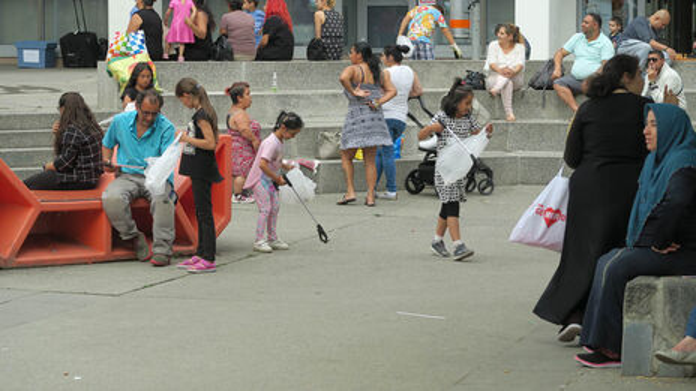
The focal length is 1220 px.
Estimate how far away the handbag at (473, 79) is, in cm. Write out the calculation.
Endpoints: (463, 78), (485, 78)
Real size ≈ 31.3 cm
Size in pixels = 485 − 463 = 22 px
Distance from the camera = focal length × real size ÷ size in pixels = 1220 × 31.3 ÷ 22 = 1735.7 cm
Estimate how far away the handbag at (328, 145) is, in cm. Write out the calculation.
Endpoints: (328, 131), (328, 159)
Real size ≈ 34.6 cm
Size in pixels = 159 − 131 = 28 px
Distance from the camera = focal length × real size ÷ size in pixels = 1220 × 34.6 ÷ 28 = 1507.6 cm
